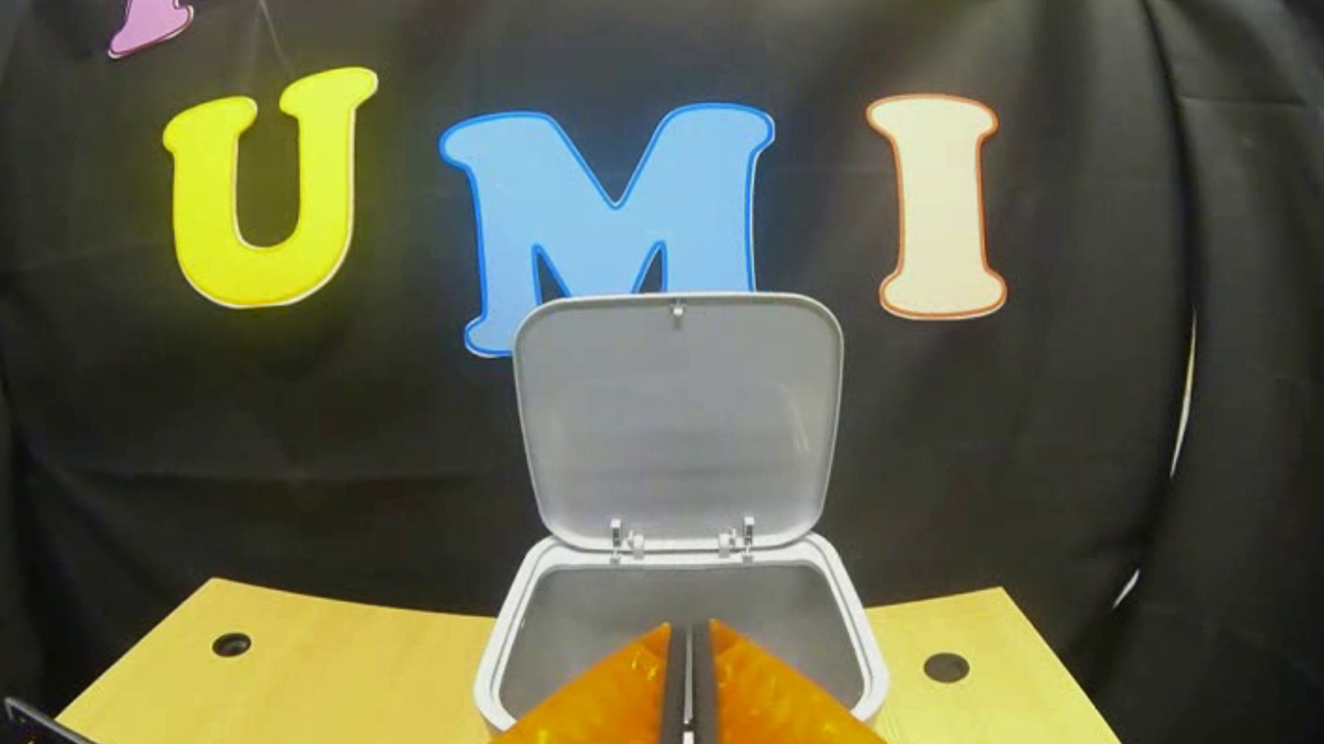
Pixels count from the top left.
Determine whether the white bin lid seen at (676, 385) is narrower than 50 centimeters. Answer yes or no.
yes

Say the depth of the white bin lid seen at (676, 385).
approx. 353 millimeters

